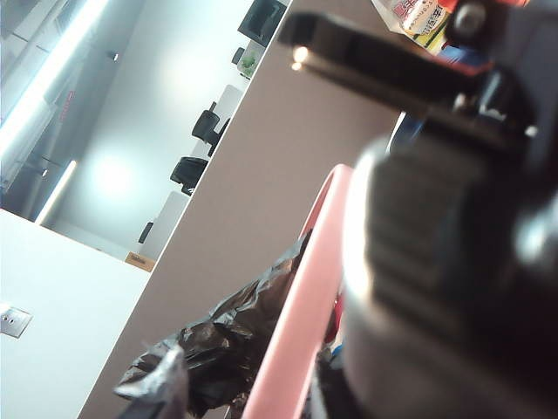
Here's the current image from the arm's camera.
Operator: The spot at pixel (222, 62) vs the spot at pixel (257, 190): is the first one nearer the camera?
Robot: No
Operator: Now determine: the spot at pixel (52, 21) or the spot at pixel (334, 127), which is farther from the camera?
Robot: spot at pixel (52, 21)
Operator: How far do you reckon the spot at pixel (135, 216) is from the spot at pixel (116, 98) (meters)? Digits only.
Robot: 1.64
